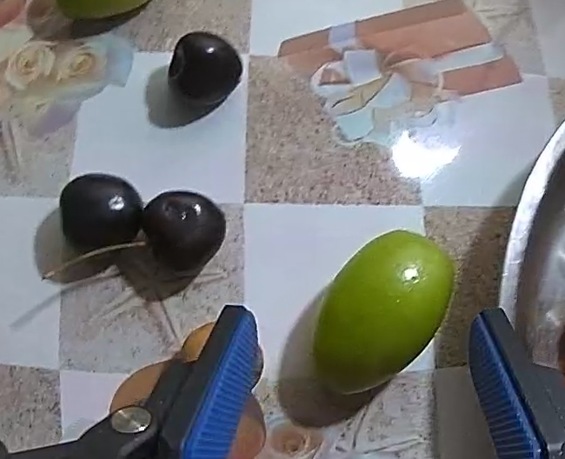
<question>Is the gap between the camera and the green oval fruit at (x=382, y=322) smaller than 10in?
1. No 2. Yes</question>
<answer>2</answer>
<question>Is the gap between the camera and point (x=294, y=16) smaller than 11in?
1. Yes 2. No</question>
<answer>1</answer>
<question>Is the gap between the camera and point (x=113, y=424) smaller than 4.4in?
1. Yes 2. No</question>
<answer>1</answer>
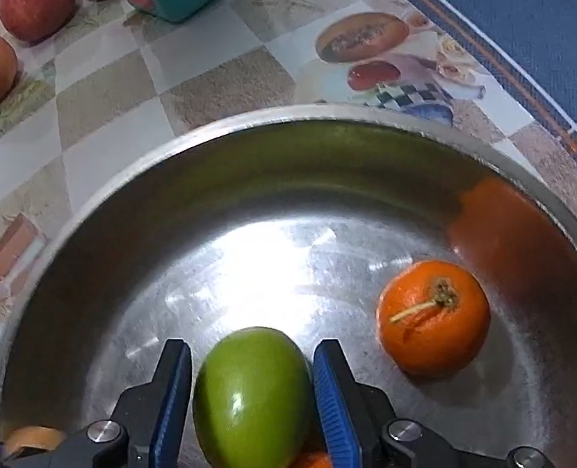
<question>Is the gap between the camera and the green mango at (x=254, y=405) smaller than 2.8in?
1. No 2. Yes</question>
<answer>1</answer>
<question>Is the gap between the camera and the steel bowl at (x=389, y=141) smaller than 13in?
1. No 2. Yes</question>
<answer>2</answer>
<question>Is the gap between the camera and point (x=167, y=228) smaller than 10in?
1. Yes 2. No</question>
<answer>1</answer>
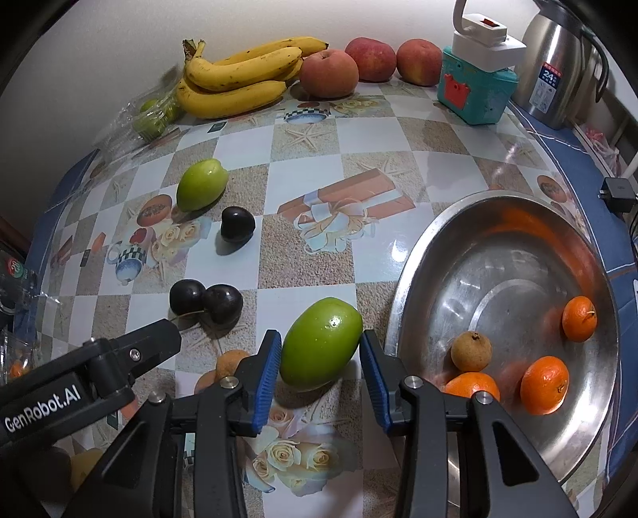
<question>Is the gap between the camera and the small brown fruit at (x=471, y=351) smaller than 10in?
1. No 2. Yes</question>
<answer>2</answer>
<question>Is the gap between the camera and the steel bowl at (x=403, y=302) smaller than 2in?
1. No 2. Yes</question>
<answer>1</answer>
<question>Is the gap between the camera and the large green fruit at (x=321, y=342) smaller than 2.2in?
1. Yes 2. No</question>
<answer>2</answer>
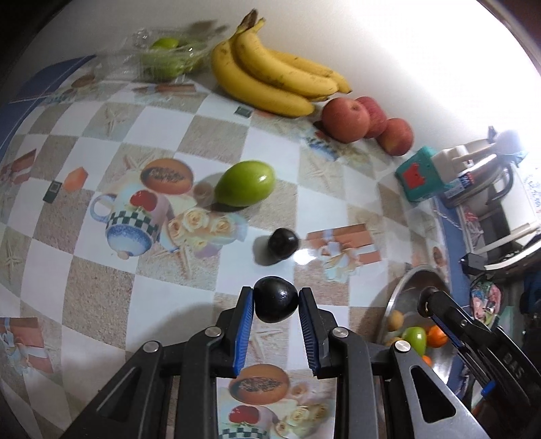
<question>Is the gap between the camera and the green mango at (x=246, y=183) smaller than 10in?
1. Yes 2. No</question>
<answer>1</answer>
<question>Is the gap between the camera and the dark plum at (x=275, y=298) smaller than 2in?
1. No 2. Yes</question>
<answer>1</answer>
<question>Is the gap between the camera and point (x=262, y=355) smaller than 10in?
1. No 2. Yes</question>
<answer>2</answer>
